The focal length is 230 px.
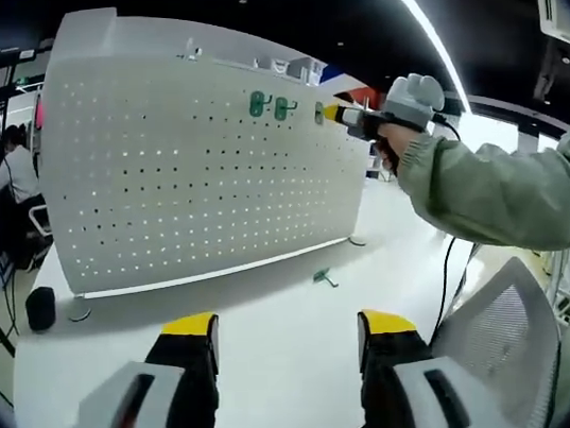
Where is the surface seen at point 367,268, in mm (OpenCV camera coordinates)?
(196, 129, 497)

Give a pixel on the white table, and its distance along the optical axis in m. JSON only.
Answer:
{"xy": [282, 301], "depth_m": 0.364}

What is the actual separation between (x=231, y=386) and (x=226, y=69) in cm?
43.0

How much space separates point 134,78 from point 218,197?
0.233m

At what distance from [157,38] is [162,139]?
2805 mm

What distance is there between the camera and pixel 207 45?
215.3 centimetres

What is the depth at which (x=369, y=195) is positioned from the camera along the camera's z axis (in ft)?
4.238

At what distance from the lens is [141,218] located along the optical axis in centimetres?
28.7

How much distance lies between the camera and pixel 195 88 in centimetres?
27.1

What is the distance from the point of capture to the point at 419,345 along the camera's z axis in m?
0.066

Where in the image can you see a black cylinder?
(40,308)

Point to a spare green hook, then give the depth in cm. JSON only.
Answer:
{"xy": [323, 276], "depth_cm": 44.2}

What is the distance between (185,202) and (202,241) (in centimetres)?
7.8

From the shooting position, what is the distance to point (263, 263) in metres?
0.470

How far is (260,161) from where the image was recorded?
38.5 centimetres

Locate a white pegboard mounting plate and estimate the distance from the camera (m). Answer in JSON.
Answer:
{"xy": [197, 173], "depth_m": 0.323}

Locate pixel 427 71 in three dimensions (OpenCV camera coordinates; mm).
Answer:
(2726, -2705, 3008)

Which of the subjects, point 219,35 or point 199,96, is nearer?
point 199,96

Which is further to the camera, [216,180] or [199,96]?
[216,180]

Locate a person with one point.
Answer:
(15,163)

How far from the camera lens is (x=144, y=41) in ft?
5.429

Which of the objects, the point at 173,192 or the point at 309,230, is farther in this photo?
the point at 309,230
